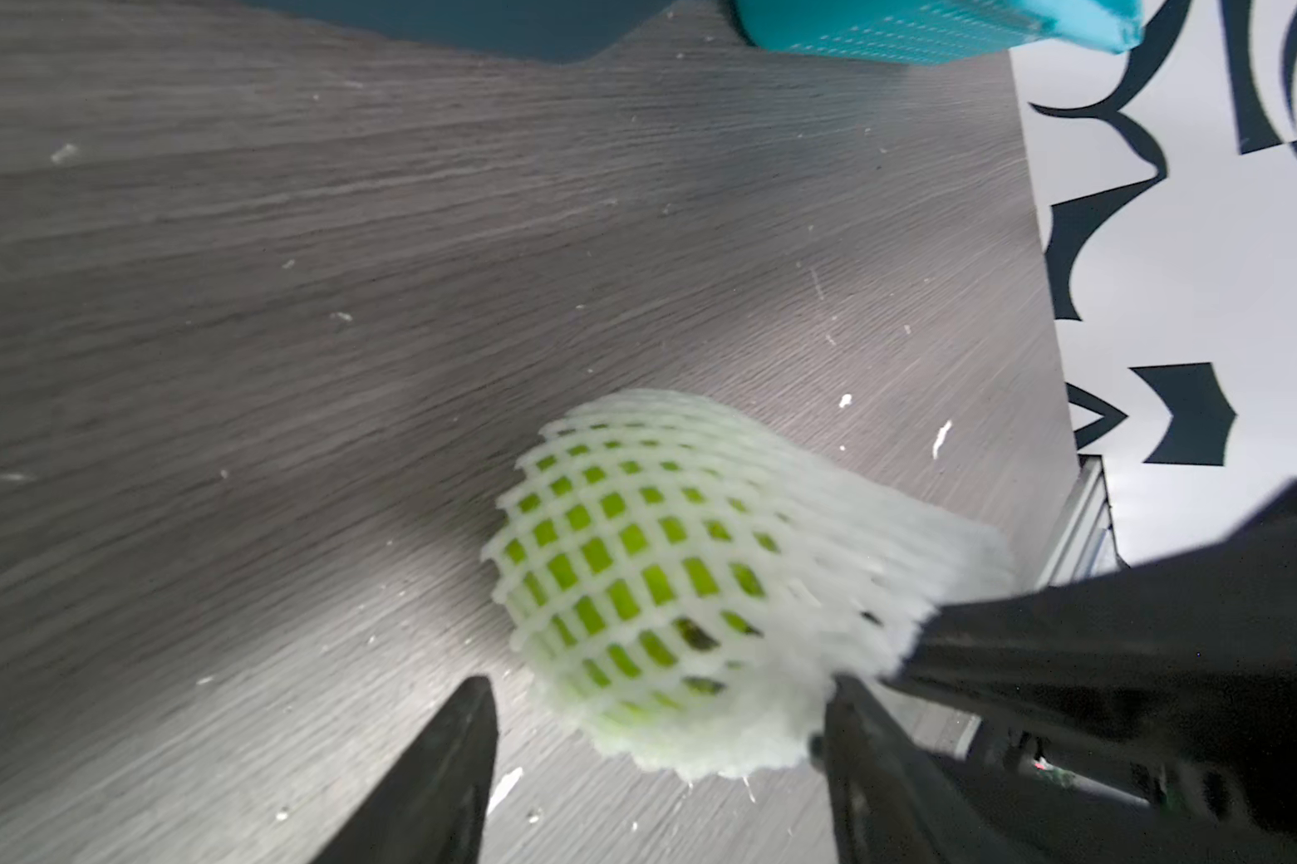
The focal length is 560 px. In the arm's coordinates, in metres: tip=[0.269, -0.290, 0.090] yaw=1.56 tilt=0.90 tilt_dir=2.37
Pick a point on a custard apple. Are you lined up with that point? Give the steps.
Custard apple: at (641, 578)
Where the gripper would land if it went straight down: (472, 623)
Error right in the image: about 0.010 m
Error up in the image: about 0.017 m
Image right, in the arm's axes = (cos(yaw), sin(yaw)) = (cos(1.56), sin(1.56)) = (0.011, 1.000)
Image up, in the arm's axes = (-sin(yaw), cos(yaw)) = (-1.000, 0.011)
Move = error right * image right + error up * image up = 0.010 * (0.011, 1.000) + 0.017 * (-1.000, 0.011) = (-0.017, 0.010) m
New position = tip + move = (0.269, -0.290) + (-0.017, 0.010) = (0.252, -0.280) m
Distance to move = sqrt((-0.017)^2 + 0.010^2) = 0.01972 m
Lined up (within 0.02 m)? 0.01972 < 0.02, so yes
